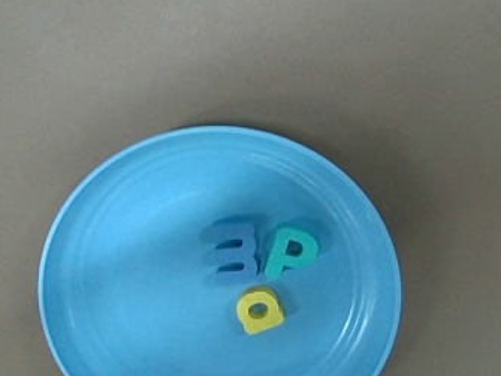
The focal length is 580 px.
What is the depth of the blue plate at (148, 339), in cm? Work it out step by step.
Actual size ≈ 19.5 cm
Opposite edges: (39, 291), (400, 291)
Size in pixels = 400 - 39 = 361 px
Distance from the camera = focal length * actual size / size in pixels = 580 * 19.5 / 361 = 31.3 cm
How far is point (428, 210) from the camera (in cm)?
32.5
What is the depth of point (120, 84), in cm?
31.3
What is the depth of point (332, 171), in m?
0.293
